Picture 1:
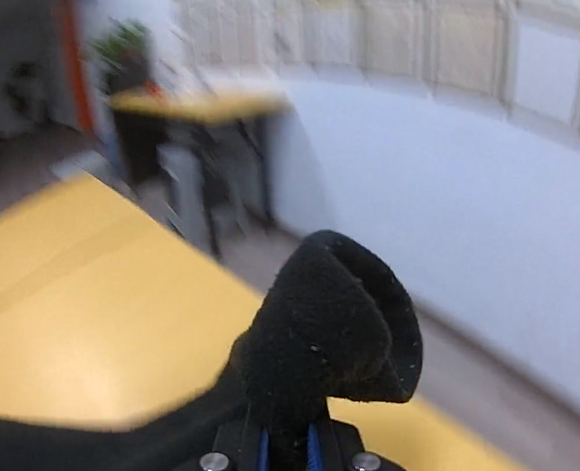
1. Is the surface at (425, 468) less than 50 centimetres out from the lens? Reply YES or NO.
YES
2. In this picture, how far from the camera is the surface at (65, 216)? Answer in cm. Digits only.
63.8
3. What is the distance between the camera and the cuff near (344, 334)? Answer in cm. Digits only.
8.4
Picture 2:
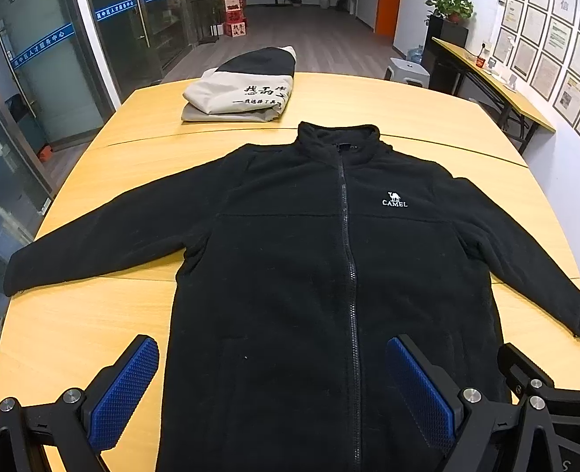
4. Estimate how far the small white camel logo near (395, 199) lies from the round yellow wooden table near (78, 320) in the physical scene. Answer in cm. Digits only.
61.5
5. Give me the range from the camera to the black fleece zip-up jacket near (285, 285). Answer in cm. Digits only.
39.1
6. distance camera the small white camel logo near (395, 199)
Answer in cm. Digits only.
49.7
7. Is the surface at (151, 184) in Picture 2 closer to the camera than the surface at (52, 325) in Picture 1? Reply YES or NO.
NO
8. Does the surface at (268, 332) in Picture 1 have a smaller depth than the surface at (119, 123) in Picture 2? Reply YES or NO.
YES
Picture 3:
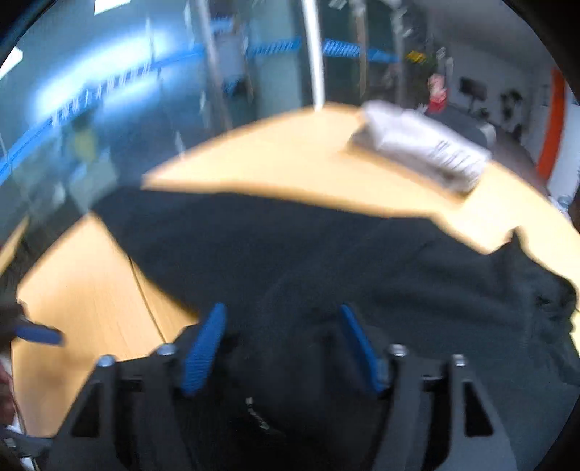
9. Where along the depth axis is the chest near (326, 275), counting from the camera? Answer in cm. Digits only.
19.4
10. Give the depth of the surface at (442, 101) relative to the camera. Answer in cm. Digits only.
280.1
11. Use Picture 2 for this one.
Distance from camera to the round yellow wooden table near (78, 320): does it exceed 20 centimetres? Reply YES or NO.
YES
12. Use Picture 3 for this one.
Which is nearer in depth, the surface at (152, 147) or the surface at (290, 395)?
surface at (290, 395)
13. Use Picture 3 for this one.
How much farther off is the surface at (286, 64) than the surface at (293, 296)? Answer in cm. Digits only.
149.3
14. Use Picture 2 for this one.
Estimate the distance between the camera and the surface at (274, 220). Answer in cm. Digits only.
46.0
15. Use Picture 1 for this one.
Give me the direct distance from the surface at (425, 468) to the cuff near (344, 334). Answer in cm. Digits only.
22.5
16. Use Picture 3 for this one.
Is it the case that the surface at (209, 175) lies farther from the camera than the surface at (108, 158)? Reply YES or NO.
NO
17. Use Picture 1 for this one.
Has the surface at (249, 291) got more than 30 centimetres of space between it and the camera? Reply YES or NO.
YES
